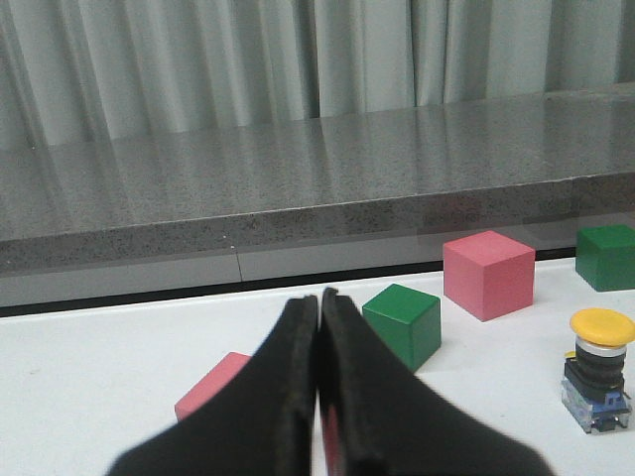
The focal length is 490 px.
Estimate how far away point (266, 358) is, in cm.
8.8
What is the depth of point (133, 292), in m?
0.580
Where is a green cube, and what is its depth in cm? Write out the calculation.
Position in the image: (404, 314)
Edges: (383, 290), (438, 348)
Span in pixels = √((438 - 383)² + (348 - 290)²) = 80 px
Actual span ≈ 6.8 cm
Distance from the camera = focal length × actual span / span in pixels = 490 × 6.8 / 80 = 41.6 cm
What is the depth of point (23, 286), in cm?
57.3
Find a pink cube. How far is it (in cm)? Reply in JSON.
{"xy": [488, 267], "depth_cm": 44.3}
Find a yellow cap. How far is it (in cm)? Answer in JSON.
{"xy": [607, 327], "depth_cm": 31.6}
